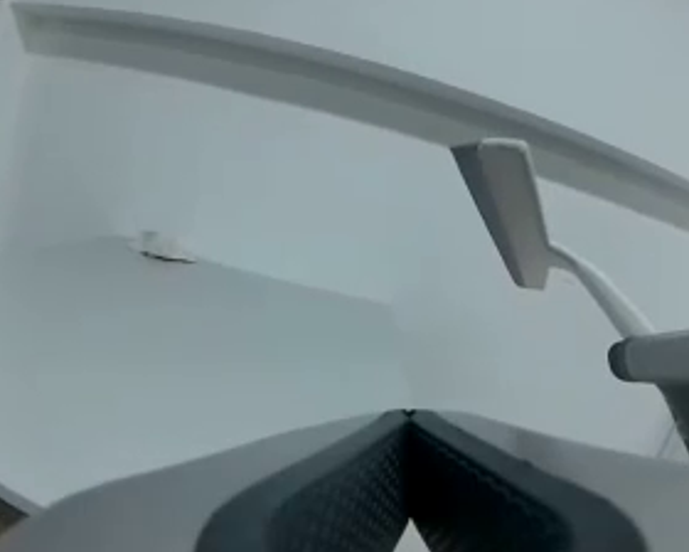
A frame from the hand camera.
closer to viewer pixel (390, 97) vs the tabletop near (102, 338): tabletop near (102, 338)
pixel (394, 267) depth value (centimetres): 123.9
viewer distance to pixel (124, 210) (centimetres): 123.4
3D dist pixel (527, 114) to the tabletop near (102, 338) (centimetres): 122.1
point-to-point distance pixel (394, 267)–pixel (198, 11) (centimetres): 102.3
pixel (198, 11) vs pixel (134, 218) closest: pixel (198, 11)
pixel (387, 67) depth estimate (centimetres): 97.7
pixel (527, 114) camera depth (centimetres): 99.3
